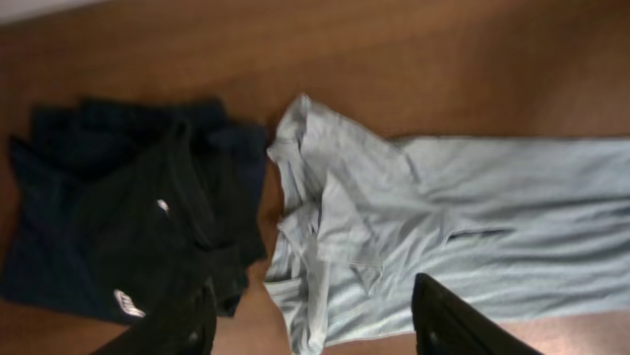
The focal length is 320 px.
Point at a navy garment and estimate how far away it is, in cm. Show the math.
Position in the image: (116, 158)
Endpoints: (21, 210), (255, 212)
Span in pixels = √((255 - 21)² + (212 - 210)²) = 234 px
Actual span ≈ 27.5 cm
Distance = focal length × actual span / span in pixels = 320 × 27.5 / 234 = 37.6 cm
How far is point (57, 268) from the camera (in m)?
0.365
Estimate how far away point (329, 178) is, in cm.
38.7
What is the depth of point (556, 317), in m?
0.385
